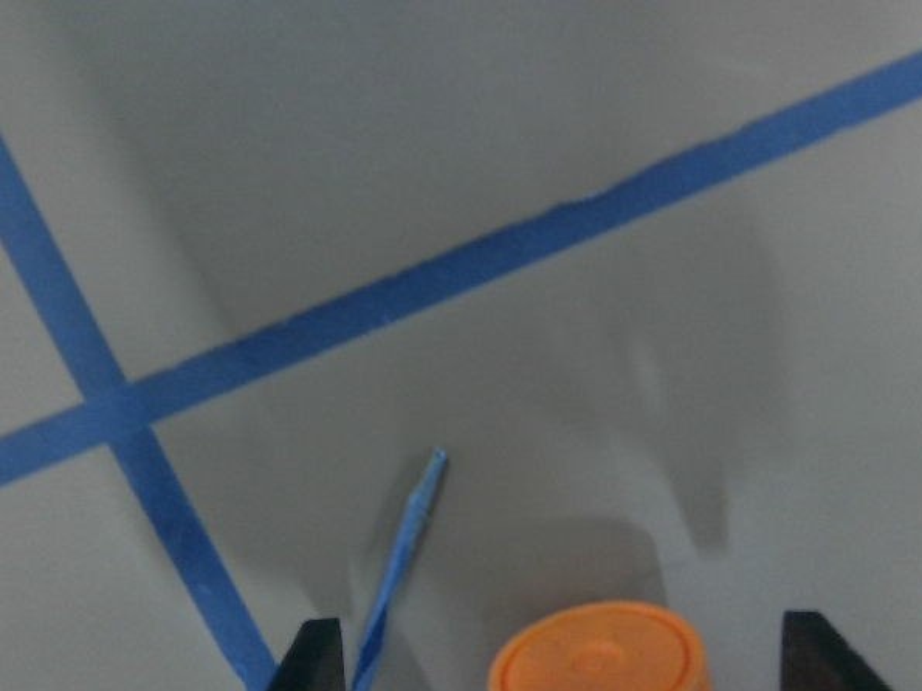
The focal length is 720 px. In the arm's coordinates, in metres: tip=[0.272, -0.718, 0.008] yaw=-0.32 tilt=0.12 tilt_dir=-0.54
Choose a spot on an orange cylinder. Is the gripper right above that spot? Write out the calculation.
Orange cylinder: at (608, 673)
Spot straight below the gripper: (556, 632)
Gap right in the picture ≈ 0.008 m
Gap up in the picture ≈ -0.002 m
Picture right, in the arm's axes = (cos(yaw), sin(yaw)) = (cos(-0.32), sin(-0.32)) = (0.949, -0.315)
Picture up, in the arm's axes = (-sin(yaw), cos(yaw)) = (0.315, 0.949)
Move = gap right × picture right + gap up × picture up = 0.008 × (0.949, -0.315) + (-0.002) × (0.315, 0.949) = (0.007, -0.004) m
New position = tip + move = (0.272, -0.718) + (0.007, -0.004) = (0.279, -0.722) m
Length of the move = √(0.007² + (-0.004)²) = 0.008 m
Lined up (within 0.02 m)? 0.008 < 0.02, so yes
